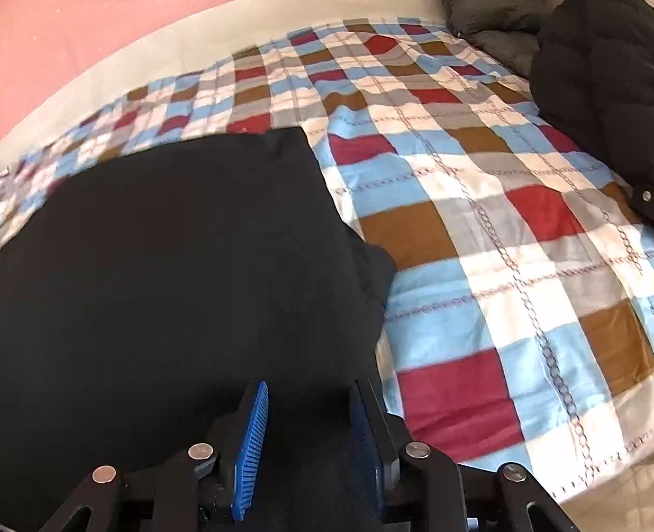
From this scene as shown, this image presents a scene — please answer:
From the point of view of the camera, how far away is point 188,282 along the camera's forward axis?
0.561 ft

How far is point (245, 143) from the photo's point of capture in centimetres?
25.4

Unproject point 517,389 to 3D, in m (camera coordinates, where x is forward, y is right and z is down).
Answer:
(0.167, 0.120, 0.072)

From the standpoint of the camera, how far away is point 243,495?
0.206ft

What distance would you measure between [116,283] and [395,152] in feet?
0.971

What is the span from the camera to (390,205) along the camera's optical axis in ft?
0.943

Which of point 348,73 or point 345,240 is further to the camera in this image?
point 348,73

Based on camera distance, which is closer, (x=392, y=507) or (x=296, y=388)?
(x=392, y=507)

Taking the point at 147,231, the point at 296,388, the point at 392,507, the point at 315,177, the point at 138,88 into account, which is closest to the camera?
the point at 392,507

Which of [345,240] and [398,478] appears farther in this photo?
[345,240]

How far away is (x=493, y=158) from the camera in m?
0.328

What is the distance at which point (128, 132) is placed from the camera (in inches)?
21.85

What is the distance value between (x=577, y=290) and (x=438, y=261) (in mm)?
124

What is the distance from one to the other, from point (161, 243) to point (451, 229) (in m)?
0.222

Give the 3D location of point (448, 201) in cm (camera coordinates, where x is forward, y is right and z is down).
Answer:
(28.3, 11.2, -6.1)

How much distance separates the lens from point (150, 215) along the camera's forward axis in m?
0.205

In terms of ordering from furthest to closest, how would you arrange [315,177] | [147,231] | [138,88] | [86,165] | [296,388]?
[138,88] > [86,165] > [315,177] > [147,231] > [296,388]

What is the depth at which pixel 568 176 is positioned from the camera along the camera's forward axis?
302mm

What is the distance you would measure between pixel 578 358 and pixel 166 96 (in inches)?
33.19

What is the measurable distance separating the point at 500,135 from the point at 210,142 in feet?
1.136

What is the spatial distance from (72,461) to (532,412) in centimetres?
27.2

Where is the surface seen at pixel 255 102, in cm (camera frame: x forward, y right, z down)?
(51.2, -11.9, -29.0)

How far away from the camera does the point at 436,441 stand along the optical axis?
0.153m
